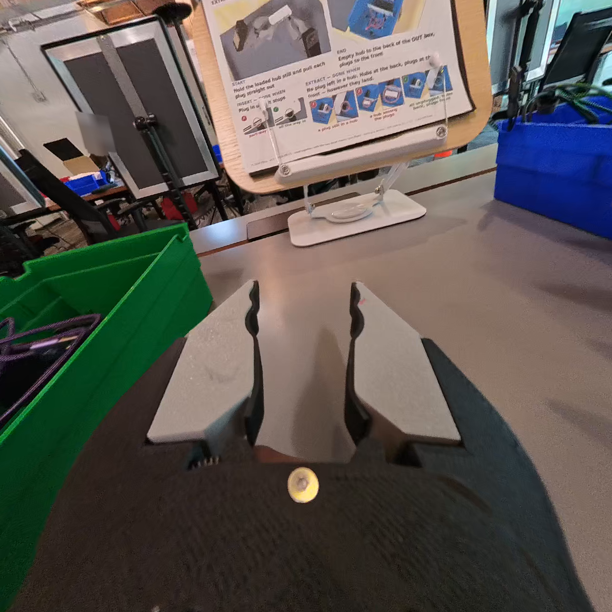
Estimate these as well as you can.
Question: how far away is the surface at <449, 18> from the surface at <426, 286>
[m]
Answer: 0.319 metres

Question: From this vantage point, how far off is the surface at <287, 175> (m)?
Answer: 0.314 metres

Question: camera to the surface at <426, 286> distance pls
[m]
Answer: 0.276 metres

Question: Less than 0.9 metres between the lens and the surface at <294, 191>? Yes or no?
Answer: no

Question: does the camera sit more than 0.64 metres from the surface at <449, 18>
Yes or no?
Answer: no

